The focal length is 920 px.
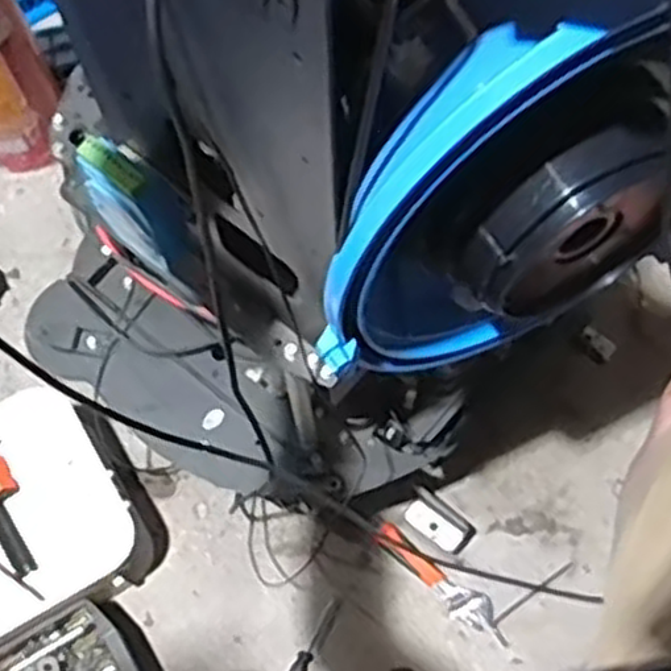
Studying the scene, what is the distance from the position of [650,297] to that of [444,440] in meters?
0.414

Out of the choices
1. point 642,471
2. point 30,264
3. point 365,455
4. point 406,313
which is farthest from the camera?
point 30,264

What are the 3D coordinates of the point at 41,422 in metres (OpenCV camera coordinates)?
(-0.339, 0.101, 1.050)

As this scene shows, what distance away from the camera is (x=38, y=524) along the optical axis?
1.003m

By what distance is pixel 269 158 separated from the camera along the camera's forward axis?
52.6 cm

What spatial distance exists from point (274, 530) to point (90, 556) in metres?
0.222

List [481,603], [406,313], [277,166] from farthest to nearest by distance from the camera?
[481,603] > [406,313] > [277,166]

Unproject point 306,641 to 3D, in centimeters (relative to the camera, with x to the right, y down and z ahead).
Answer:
(-3.4, 35.5, 104.2)

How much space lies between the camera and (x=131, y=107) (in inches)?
24.29

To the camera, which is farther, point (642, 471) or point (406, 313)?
point (642, 471)

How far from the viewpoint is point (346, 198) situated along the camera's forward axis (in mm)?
495

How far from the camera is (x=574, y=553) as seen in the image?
3.567 ft

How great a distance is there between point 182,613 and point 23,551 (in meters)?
0.200

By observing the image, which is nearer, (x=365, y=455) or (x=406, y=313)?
(x=406, y=313)

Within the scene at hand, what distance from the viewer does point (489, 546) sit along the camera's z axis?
107.0 centimetres

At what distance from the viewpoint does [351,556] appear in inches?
42.61

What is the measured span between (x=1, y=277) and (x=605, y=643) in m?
0.906

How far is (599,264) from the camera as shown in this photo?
567mm

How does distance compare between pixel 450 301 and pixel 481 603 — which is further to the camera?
pixel 481 603

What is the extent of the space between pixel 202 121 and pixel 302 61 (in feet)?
0.453

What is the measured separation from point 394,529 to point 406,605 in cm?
9.1

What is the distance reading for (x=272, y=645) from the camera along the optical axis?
1041mm

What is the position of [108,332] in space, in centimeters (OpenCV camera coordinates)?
(-25.0, -0.2, 101.4)
